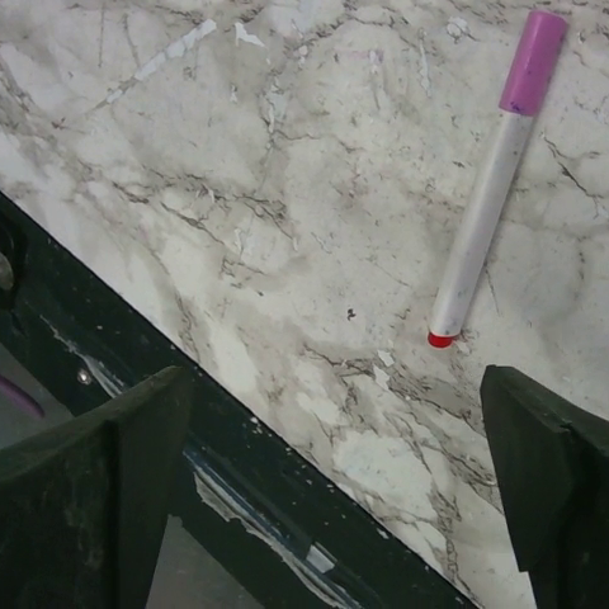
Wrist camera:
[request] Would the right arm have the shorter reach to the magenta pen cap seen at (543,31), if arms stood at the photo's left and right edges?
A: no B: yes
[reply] B
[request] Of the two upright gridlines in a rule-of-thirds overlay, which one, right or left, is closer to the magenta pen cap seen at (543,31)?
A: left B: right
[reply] B
